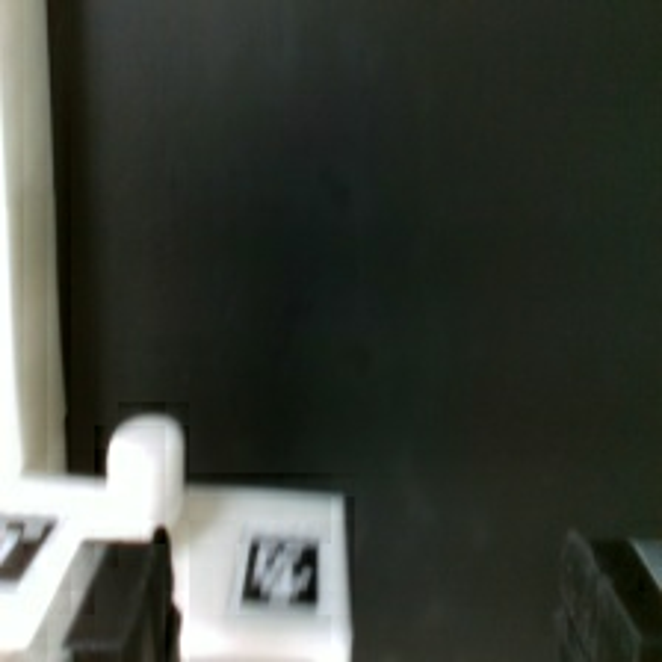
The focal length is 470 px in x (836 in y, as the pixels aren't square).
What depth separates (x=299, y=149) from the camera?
185 millimetres

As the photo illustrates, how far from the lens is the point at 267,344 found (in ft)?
0.640

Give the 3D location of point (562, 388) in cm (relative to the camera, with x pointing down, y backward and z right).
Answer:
(1.5, -20.3, 9.9)

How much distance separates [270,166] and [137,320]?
6.5 centimetres

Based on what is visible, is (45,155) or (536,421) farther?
(536,421)

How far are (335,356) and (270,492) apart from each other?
4.4 cm

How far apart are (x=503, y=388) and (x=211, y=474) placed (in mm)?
128

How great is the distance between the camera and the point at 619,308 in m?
0.199

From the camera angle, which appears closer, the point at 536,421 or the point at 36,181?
the point at 36,181

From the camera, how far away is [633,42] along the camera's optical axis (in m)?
0.185

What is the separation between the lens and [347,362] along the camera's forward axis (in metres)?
0.198

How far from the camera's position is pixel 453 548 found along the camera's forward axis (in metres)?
0.211

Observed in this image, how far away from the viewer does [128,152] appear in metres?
0.183

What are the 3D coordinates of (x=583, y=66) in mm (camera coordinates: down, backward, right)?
(-58, -186, 98)

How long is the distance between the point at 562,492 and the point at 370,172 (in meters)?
0.118

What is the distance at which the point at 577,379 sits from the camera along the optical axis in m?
0.203

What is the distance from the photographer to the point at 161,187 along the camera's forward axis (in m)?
0.185

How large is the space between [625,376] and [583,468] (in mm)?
28

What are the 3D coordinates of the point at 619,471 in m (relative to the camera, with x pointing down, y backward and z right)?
(0.037, -0.209, 0.127)

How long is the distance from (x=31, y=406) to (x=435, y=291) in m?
0.159
